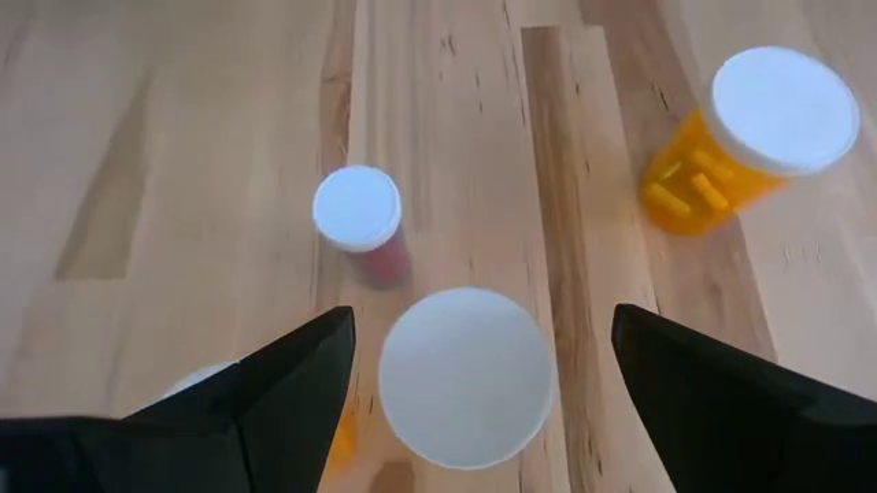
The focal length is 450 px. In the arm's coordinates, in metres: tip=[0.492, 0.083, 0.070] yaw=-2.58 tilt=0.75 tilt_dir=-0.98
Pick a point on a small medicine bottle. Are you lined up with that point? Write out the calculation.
Small medicine bottle: at (769, 130)
Going straight down, the gripper lands at: (491, 322)
Gap right in the picture ≈ 0.089 m
Gap up in the picture ≈ 0.061 m
Picture right, in the arm's axes = (cos(yaw), sin(yaw)) = (cos(-2.58), sin(-2.58)) = (-0.846, -0.533)
Picture up, in the arm's axes = (-sin(yaw), cos(yaw)) = (0.533, -0.846)
Move = gap right × picture right + gap up × picture up = 0.089 × (-0.846, -0.533) + 0.061 × (0.533, -0.846) = (-0.043, -0.099) m
Goal = tip + move = (0.492, 0.083) + (-0.043, -0.099) = (0.449, -0.016) m
Length of the move = √((-0.043)² + (-0.099)²) = 0.108 m
Lined up (within 0.02 m)? 0.108 ≥ 0.02, so no
